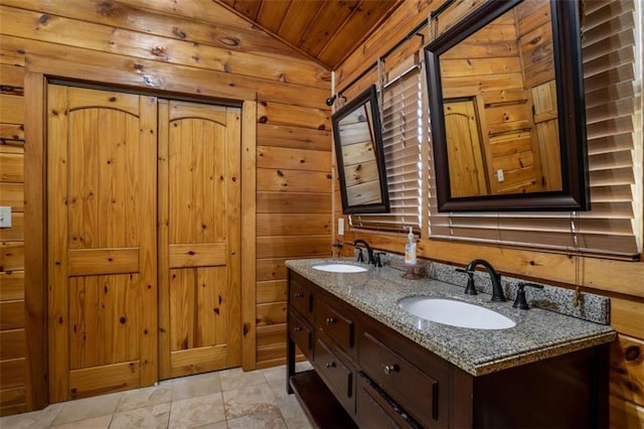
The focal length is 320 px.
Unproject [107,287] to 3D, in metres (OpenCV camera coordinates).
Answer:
(-1.41, 0.48, 2.10)

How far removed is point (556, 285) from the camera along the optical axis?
105cm

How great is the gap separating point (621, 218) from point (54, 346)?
286cm

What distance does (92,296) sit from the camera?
2.07 meters

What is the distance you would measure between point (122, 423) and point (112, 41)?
7.61 ft

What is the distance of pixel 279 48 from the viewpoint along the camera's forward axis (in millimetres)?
2482

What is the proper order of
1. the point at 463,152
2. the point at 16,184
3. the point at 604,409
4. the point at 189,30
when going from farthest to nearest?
the point at 189,30, the point at 16,184, the point at 463,152, the point at 604,409

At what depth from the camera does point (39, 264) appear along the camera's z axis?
1.92 meters

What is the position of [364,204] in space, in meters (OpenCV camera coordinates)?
(0.28, -0.06, 2.10)

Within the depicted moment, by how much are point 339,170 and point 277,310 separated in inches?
46.6

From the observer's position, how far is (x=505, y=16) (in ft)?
3.74

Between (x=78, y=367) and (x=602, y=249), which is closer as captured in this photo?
(x=602, y=249)

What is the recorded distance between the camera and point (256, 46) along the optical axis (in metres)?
2.41

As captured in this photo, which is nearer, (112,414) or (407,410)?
(407,410)

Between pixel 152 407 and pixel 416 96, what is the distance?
2390mm

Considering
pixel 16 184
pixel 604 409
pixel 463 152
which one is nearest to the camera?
pixel 604 409

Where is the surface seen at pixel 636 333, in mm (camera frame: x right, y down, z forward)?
(853, 324, 865)

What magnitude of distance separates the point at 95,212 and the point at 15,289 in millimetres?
595

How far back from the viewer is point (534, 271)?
1.13 m

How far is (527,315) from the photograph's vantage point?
0.99m

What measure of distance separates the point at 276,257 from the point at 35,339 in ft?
5.03

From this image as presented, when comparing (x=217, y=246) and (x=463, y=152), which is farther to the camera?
(x=217, y=246)

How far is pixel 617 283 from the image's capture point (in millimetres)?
905
